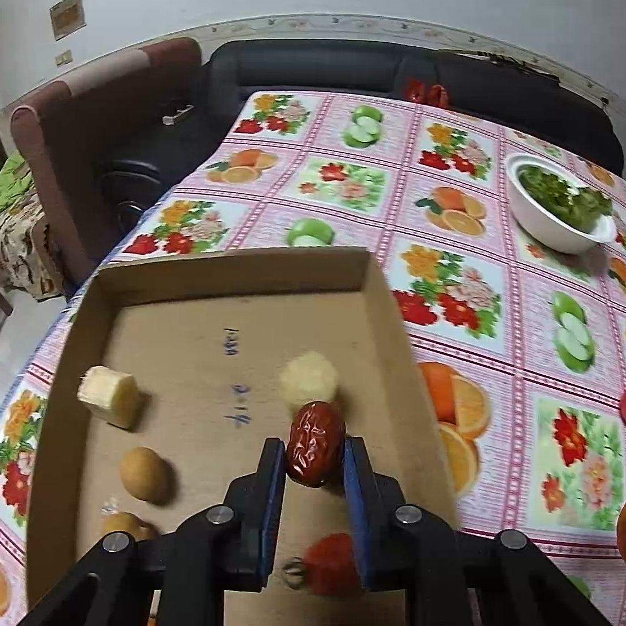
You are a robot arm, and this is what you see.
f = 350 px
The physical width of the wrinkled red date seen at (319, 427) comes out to 19 mm.
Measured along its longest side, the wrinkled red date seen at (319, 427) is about 31 mm.
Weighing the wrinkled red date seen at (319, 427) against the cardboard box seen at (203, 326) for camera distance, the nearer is the wrinkled red date.
